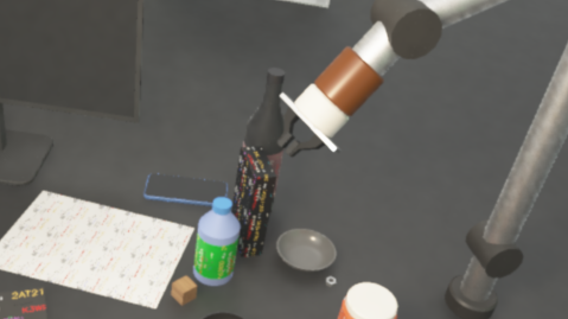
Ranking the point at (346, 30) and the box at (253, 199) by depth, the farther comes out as the point at (346, 30).
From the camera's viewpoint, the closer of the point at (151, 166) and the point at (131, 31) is the point at (131, 31).
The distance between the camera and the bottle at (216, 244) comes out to 42 in.
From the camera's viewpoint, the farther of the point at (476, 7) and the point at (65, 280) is the point at (65, 280).
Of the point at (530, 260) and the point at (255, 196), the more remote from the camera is the point at (530, 260).
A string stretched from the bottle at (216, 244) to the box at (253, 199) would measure 4 in.
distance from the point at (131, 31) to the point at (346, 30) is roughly 44 in
